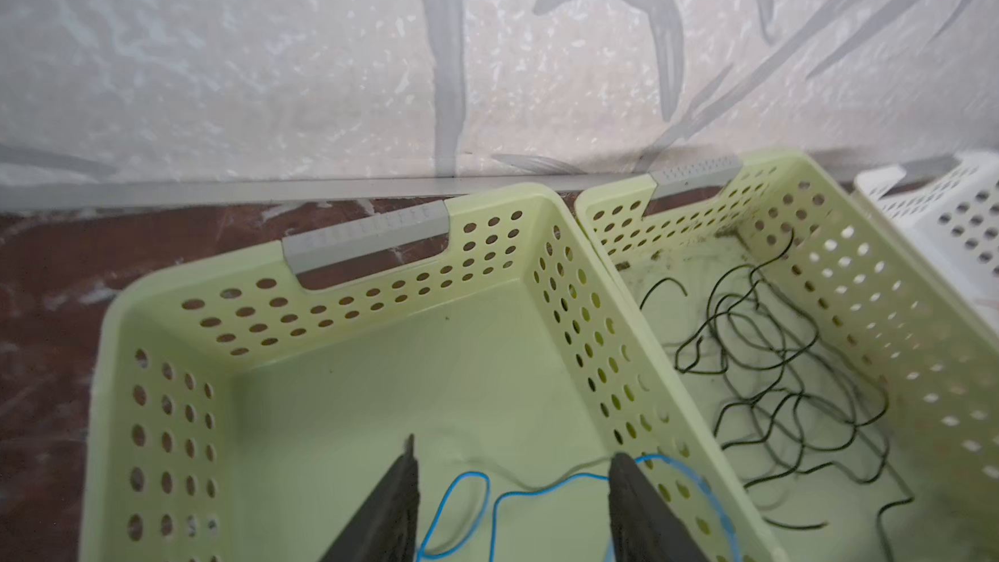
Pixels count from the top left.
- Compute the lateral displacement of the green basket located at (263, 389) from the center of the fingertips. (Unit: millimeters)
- left: 140 mm
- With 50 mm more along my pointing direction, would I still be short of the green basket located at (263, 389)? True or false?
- true
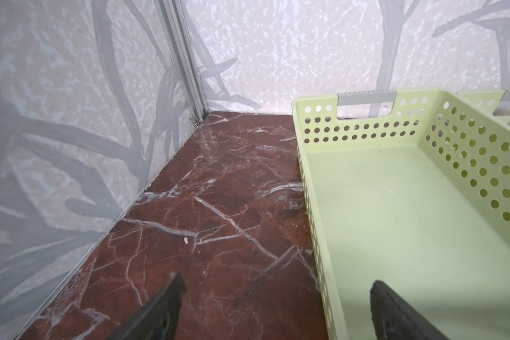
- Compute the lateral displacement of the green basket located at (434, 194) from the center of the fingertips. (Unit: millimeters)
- right: 194 mm
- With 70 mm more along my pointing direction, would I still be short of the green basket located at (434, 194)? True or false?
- true
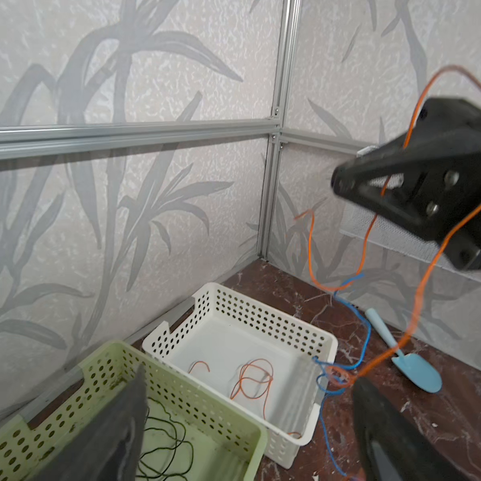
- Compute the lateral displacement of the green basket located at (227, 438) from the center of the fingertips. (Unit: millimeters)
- left: 32 mm
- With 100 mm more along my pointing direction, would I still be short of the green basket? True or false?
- true
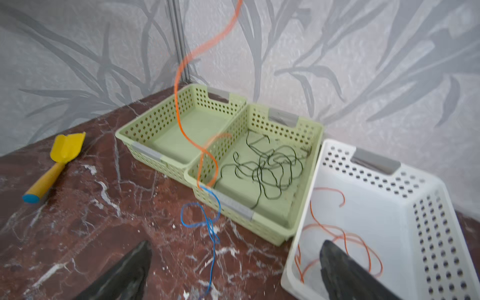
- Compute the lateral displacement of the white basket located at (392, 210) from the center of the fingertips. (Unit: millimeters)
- right: 331 mm
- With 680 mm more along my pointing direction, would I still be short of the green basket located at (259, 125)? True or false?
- false
